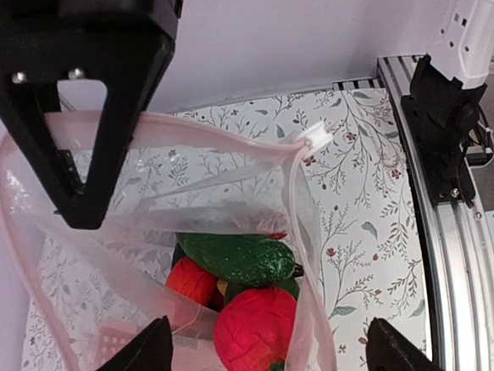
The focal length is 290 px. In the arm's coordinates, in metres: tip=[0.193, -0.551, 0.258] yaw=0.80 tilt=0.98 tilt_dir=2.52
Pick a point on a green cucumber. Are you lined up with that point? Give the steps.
Green cucumber: at (257, 261)
Going straight down, the gripper lands at: (297, 336)
Error right in the image ≈ -0.023 m
Error up in the image ≈ 0.048 m
Image right, in the arm's axes = (cos(yaw), sin(yaw)) = (cos(0.80), sin(0.80)) = (0.697, 0.717)
Image up, in the arm's axes = (-sin(yaw), cos(yaw)) = (-0.717, 0.697)
Move = error right * image right + error up * image up = -0.023 * (0.697, 0.717) + 0.048 * (-0.717, 0.697) = (-0.050, 0.017) m
Target = tip + move = (0.193, -0.551) + (-0.050, 0.017) = (0.143, -0.534) m
Length of the move = sqrt((-0.050)^2 + 0.017^2) = 0.053 m
Lined up (within 0.02 m)? 0.053 >= 0.02, so no
